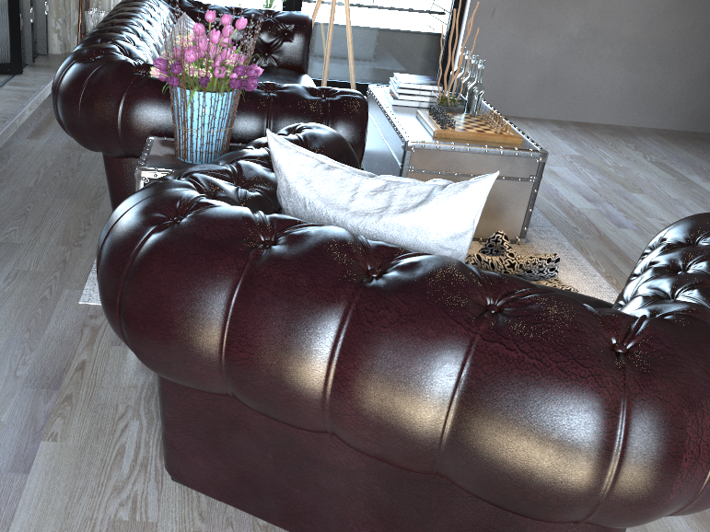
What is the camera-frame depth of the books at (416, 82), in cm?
447.8
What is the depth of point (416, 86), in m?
4.48
